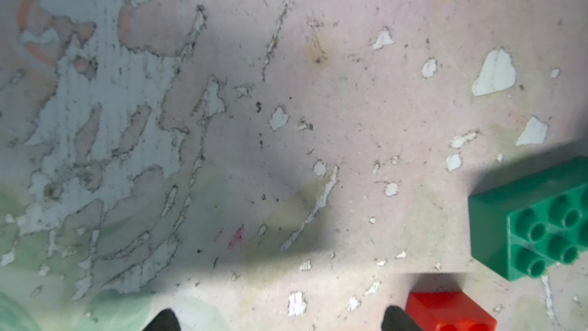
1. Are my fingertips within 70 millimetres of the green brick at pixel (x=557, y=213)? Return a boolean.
false
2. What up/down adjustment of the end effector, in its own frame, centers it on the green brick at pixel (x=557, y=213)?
21 millimetres up
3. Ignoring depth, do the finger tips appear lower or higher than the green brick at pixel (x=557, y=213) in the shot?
lower
